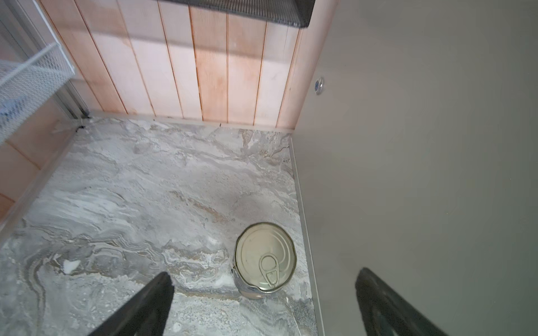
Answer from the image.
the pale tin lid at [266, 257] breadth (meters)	0.072
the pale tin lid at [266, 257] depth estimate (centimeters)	21.9
